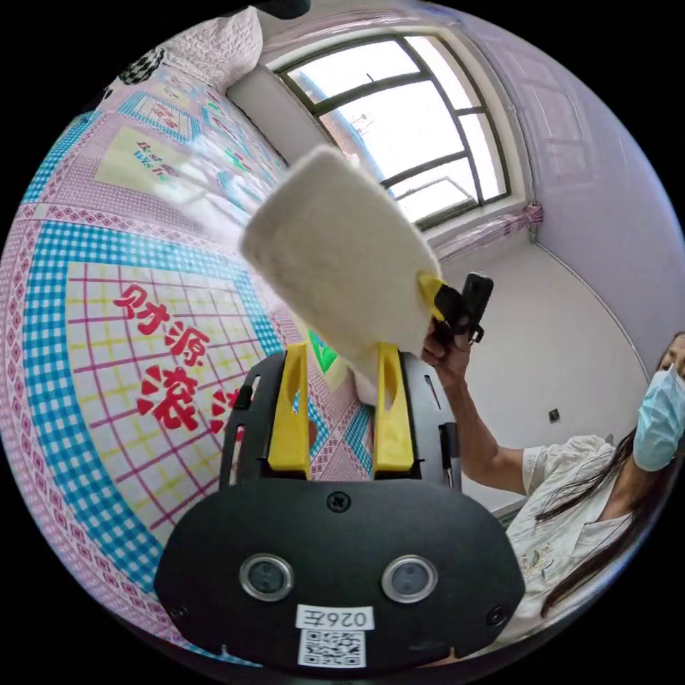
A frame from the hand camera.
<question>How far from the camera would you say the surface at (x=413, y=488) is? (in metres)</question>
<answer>0.049</answer>
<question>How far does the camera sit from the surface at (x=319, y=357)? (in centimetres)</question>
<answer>34.4</answer>
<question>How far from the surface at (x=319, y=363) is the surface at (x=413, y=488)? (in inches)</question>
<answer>11.6</answer>
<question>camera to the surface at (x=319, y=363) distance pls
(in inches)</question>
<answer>13.2</answer>
